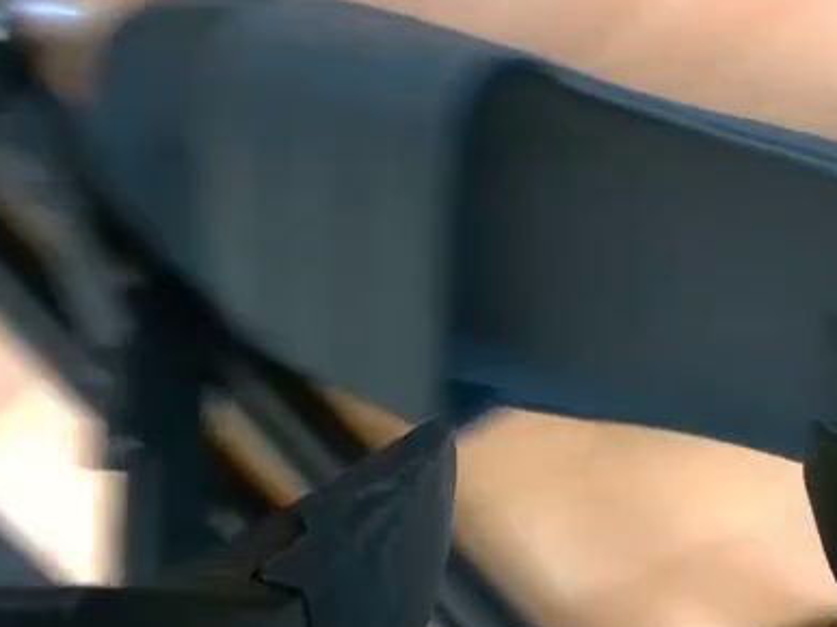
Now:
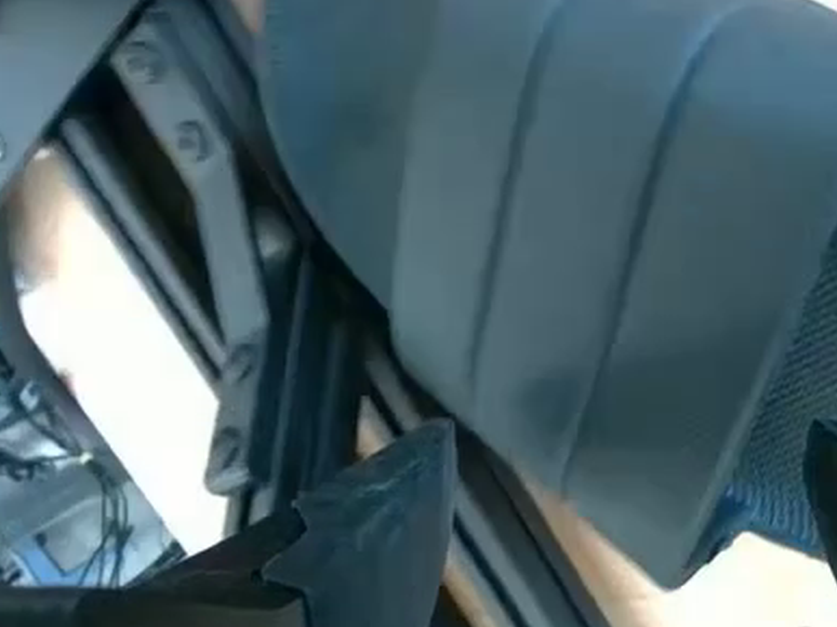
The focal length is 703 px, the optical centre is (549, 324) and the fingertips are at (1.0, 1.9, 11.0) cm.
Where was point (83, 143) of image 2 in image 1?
out of view
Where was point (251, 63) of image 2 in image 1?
[84, 130]
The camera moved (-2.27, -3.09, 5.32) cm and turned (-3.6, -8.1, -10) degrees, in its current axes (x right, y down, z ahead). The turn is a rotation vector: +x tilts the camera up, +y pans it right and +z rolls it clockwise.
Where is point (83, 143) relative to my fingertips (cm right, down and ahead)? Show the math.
In image 1: out of view, so can't triangulate
Estimated depth ≈ 18.4 cm
Right of the camera ≈ -12.4 cm
Down from the camera ≈ -4.8 cm
Offset = (right, down, depth) - fingertips = (-12.4, -4.8, 18.4) - (1.0, 1.9, 11.0) = (-13.4, -6.7, 7.4) cm
Between the fingers? no
